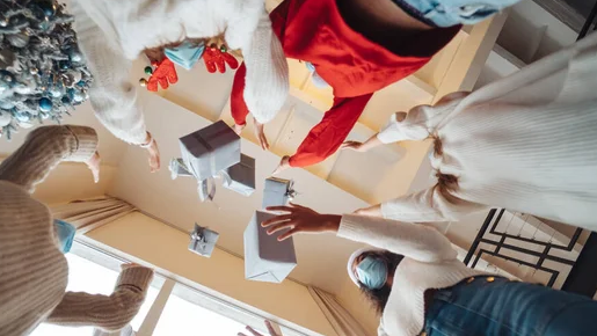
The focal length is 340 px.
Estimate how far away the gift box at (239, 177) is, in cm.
170.6
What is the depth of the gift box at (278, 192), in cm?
165.8
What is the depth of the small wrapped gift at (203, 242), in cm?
189.6
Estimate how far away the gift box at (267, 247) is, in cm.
151.1
